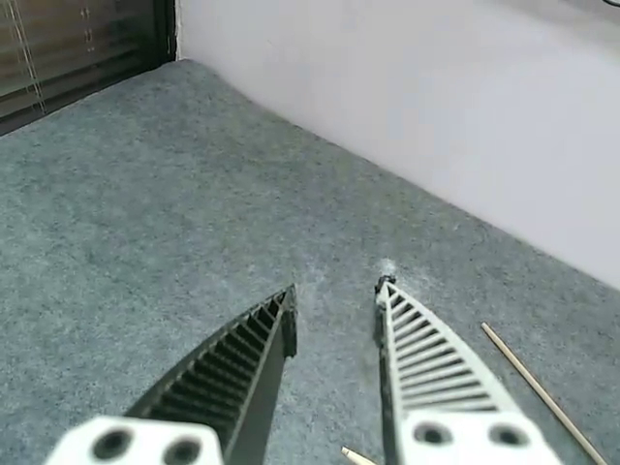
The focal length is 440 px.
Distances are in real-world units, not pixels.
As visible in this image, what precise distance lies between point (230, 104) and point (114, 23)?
23.2cm

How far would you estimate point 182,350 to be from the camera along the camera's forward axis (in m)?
0.373

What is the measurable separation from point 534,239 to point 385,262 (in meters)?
0.231

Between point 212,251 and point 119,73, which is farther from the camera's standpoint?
point 119,73

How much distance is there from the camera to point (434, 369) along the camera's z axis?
92 millimetres

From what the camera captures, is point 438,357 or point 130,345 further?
point 130,345

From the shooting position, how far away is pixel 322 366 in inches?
15.28

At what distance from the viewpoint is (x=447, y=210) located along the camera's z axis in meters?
0.574

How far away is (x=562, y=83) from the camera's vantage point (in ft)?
1.502

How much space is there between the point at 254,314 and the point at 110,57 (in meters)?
0.683

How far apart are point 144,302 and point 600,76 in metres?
0.488

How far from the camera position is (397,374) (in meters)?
0.093

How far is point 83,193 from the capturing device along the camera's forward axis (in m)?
0.451

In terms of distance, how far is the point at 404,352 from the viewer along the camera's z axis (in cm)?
9.9

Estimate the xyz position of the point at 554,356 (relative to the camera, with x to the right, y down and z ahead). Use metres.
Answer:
(0.268, 0.138, 0.469)

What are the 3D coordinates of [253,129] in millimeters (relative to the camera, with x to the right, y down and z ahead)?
(-65, -130, 587)

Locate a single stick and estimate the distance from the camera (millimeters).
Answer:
(538, 391), 428 millimeters

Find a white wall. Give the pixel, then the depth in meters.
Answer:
(436, 96), 0.533 meters
